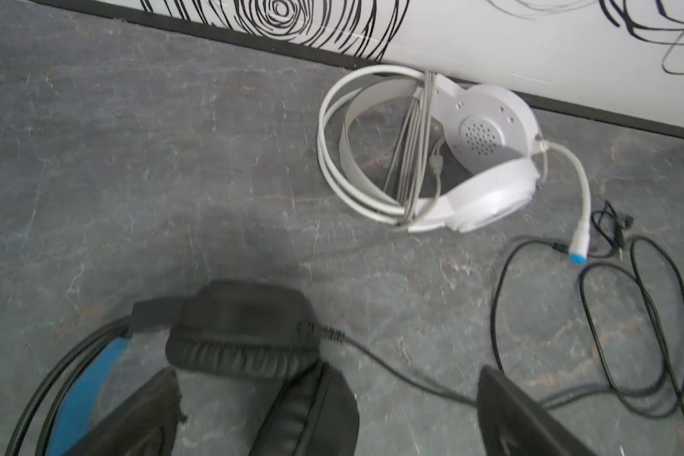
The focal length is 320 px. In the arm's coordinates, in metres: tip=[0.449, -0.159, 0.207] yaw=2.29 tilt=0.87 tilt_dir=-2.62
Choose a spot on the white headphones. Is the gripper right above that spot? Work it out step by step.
White headphones: pixel (491, 130)
Spot straight below the gripper: (284, 360)
Error right in the picture ≈ 0.204 m
Error up in the picture ≈ 0.195 m
Picture right, in the arm's axes = (cos(yaw), sin(yaw)) = (cos(2.29), sin(2.29)) = (-0.659, 0.752)
Picture up, in the arm's axes = (-sin(yaw), cos(yaw)) = (-0.752, -0.659)
Move = error right × picture right + error up × picture up = 0.204 × (-0.659, 0.752) + 0.195 × (-0.752, -0.659) = (-0.281, 0.025) m
Target = tip + move = (0.449, -0.159) + (-0.281, 0.025) = (0.168, -0.134) m
Length of the move = √((-0.281)² + 0.025²) = 0.282 m
Lined up (within 0.02 m)? 0.282 ≥ 0.02, so no
